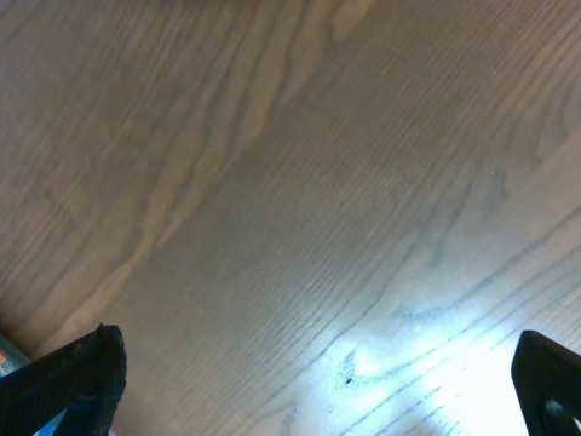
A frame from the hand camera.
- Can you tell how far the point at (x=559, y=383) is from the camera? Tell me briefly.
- 7.4 centimeters or so.
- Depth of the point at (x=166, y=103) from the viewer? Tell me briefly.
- 32.2 centimeters from the camera.
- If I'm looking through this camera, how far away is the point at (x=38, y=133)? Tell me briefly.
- The point at (x=38, y=133) sits about 33.9 centimeters away.
